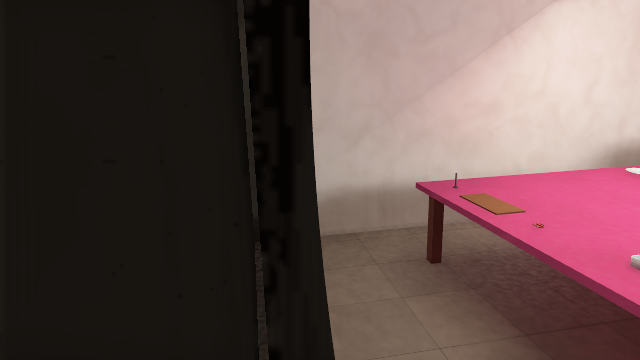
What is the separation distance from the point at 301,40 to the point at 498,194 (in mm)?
3276

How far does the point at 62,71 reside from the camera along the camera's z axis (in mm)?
117

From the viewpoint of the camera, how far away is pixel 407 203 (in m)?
4.289

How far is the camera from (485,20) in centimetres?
396.8

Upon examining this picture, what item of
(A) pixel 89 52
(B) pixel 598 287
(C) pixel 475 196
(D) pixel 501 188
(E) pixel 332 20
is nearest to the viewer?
(A) pixel 89 52

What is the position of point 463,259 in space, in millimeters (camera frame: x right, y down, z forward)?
(1346, 746, 3522)

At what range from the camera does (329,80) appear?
3.816 metres

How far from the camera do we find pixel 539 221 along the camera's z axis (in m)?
2.370

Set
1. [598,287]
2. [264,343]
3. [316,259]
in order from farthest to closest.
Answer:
[264,343], [598,287], [316,259]

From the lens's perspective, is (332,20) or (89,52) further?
(332,20)

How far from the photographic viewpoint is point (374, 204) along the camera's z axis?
166.05 inches

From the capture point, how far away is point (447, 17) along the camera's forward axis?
388.7 centimetres

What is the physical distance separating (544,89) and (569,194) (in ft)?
6.162

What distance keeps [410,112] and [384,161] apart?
1.948 ft

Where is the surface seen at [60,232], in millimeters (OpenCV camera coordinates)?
(-75, 15, 109)

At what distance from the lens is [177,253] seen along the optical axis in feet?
0.855

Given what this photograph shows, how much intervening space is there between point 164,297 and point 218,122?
47.9cm

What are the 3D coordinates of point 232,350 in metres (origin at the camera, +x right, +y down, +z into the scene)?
(-0.143, 0.279, 0.615)

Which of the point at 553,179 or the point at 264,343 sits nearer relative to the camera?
the point at 264,343

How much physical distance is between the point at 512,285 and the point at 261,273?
6.923ft

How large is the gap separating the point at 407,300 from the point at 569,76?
334.9cm

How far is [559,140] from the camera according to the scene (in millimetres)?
4462

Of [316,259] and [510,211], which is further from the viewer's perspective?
[510,211]
